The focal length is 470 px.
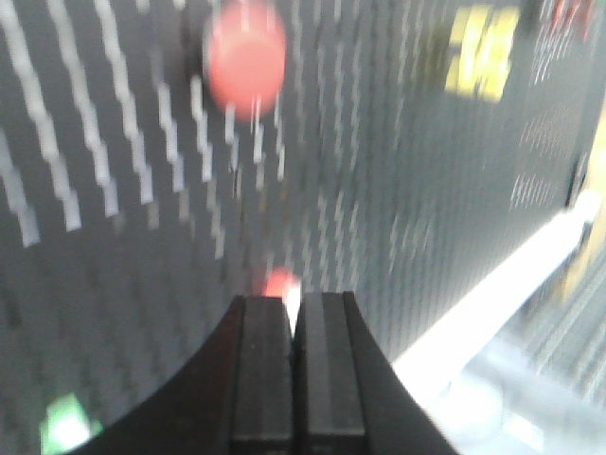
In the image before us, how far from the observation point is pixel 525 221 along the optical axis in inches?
23.08

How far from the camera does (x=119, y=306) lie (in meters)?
0.221

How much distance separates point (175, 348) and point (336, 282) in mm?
131

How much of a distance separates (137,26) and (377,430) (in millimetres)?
174

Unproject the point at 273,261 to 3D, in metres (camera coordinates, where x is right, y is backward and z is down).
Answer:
(-0.011, -0.286, 0.033)

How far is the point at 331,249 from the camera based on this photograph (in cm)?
32.5

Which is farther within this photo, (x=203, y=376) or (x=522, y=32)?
(x=522, y=32)

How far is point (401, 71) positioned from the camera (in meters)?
0.313

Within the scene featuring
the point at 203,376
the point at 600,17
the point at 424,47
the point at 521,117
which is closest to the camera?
the point at 203,376

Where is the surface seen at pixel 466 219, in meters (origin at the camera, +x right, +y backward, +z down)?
(0.173, -0.464, 0.012)

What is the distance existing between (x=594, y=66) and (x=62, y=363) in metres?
0.660

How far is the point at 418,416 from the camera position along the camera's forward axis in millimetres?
71

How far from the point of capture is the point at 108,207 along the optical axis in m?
0.201

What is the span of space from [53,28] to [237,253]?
0.465ft

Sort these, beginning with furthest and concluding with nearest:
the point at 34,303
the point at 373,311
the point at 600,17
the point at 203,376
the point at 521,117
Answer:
the point at 600,17, the point at 521,117, the point at 373,311, the point at 34,303, the point at 203,376

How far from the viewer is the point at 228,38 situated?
0.180 m

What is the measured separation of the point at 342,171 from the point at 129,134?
148mm

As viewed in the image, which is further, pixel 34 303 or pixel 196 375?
pixel 34 303

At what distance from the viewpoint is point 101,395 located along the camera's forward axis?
23.2 cm

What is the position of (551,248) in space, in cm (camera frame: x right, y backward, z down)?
(33.2, -60.1, 5.4)

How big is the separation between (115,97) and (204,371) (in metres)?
0.143

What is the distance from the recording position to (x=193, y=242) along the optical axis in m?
0.238

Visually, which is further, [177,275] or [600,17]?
[600,17]
